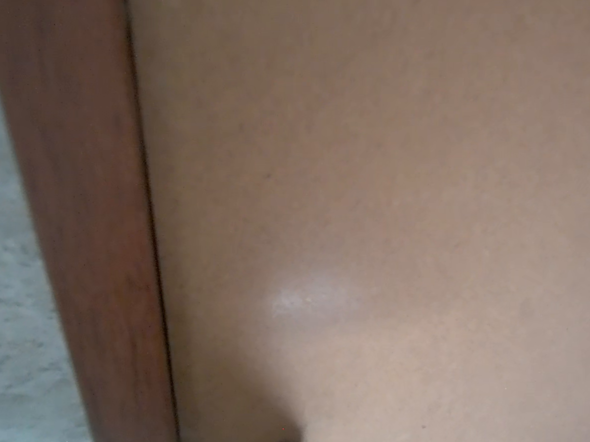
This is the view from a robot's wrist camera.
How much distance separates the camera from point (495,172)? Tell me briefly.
Point (495,172) sits 7.7 cm from the camera.
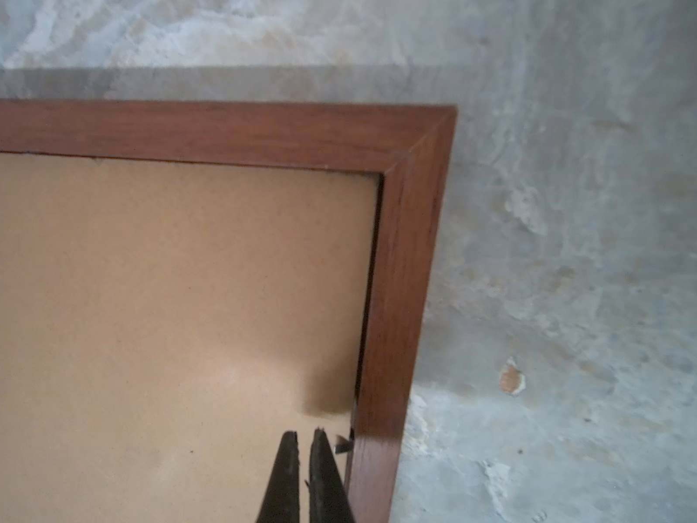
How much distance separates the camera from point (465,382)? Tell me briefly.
Point (465,382) sits 10.6 cm from the camera.
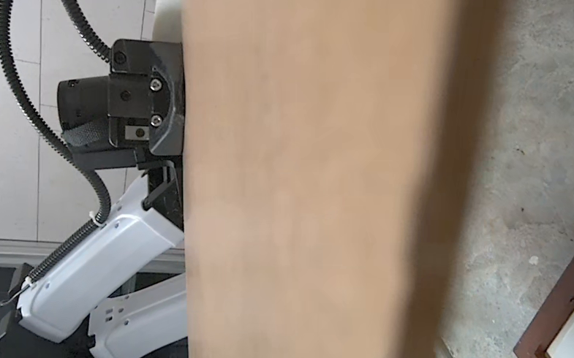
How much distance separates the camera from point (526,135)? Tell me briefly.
Point (526,135) sits 40.3 cm from the camera.
